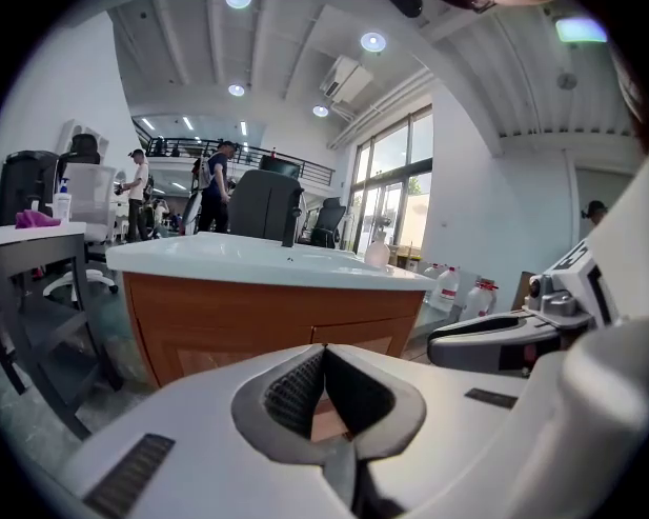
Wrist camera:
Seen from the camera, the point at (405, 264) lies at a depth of 2.7m.
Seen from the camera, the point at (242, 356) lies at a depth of 0.2m.
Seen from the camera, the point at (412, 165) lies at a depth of 3.2m.
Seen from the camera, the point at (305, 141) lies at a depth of 5.6m.
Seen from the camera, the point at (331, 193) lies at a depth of 6.2m.
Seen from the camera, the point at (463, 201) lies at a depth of 2.0m.
